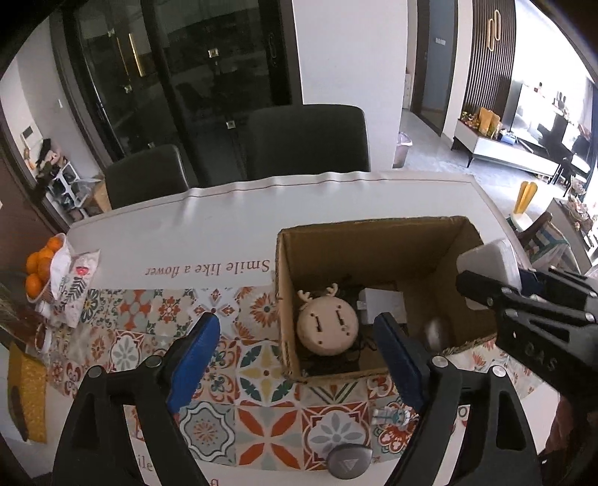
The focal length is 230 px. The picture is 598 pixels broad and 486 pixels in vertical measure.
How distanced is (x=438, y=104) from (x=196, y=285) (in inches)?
139.63

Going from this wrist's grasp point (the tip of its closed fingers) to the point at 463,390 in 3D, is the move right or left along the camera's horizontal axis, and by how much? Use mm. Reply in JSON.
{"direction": "right", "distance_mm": 58}

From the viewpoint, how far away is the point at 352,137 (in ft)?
2.03

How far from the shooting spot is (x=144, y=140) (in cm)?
128.4

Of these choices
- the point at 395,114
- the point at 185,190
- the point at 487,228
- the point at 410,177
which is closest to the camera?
the point at 487,228

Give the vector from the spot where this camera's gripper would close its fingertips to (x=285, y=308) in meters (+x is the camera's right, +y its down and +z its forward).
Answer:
(-0.010, 0.016, 0.082)

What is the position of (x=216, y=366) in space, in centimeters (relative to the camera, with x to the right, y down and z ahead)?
(-12.0, 16.7, 30.0)

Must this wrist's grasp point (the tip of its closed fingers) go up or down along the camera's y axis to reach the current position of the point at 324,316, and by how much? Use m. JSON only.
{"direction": "down", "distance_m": 0.036}

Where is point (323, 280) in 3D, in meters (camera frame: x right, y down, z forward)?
(0.038, 0.037, 0.318)

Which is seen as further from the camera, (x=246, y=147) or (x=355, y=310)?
(x=246, y=147)

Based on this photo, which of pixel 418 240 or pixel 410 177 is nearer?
pixel 418 240

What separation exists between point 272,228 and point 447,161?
89.07 inches

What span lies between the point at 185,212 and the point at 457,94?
272.6 centimetres

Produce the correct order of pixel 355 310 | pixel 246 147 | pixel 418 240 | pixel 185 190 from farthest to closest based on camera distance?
1. pixel 246 147
2. pixel 185 190
3. pixel 355 310
4. pixel 418 240

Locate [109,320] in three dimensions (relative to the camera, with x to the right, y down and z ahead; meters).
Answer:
(-0.395, 0.139, 0.350)

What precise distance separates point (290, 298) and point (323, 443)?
0.20 meters

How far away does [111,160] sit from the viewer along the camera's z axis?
1265 millimetres

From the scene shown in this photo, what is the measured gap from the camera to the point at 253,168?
27.31 inches

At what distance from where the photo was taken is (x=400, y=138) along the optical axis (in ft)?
5.25

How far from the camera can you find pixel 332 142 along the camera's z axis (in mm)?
633

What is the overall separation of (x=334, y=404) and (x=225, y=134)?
1537 mm

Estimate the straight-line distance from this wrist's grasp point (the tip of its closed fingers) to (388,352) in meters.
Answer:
0.06

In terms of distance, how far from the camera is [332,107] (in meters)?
0.58

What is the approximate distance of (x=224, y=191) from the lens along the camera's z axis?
0.54 metres

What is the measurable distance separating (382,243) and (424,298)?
0.462 feet

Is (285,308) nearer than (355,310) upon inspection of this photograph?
Yes

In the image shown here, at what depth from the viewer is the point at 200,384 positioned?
11.09 inches
